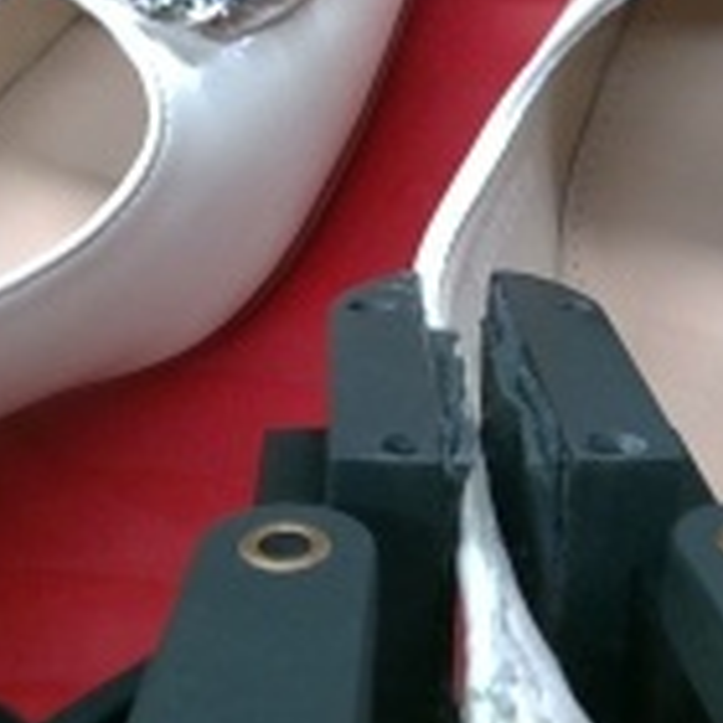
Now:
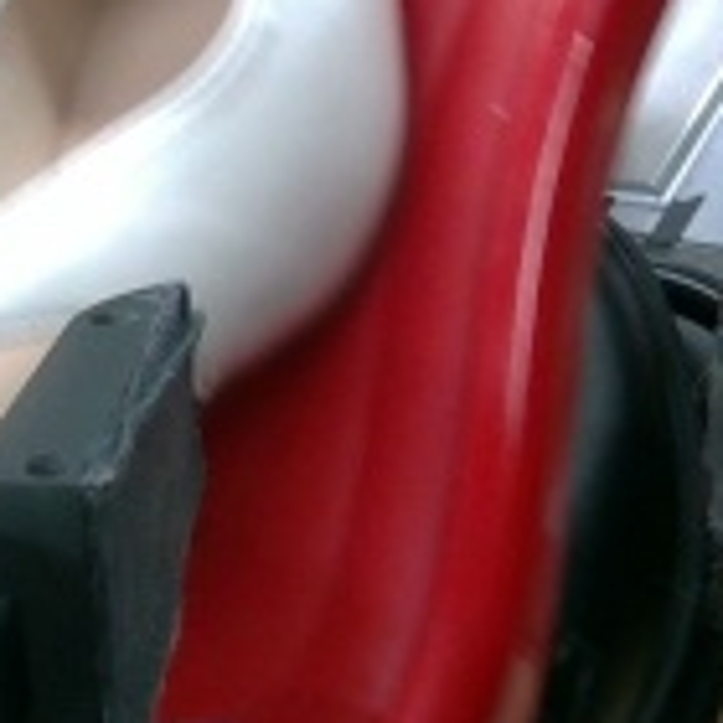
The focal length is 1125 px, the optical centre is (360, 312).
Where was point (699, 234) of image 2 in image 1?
out of view
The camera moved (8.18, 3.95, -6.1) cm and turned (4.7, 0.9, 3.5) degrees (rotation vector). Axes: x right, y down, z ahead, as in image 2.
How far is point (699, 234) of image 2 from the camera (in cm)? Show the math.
In image 1: out of view, so can't triangulate
Estimated depth ≈ 173.6 cm
